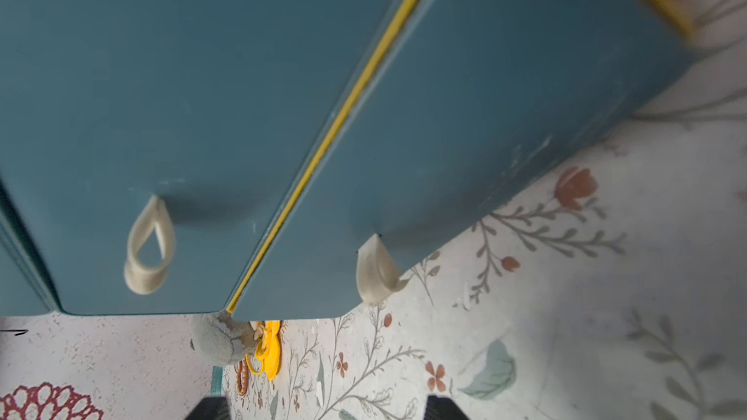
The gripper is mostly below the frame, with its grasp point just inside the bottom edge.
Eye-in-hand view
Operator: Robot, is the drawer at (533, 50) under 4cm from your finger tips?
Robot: No
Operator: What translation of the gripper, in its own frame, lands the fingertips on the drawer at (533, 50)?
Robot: Right by 4.2cm; up by 8.8cm; forward by 1.4cm
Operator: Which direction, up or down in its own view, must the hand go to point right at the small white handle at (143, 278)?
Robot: Up
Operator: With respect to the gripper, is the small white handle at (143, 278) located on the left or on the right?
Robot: Left
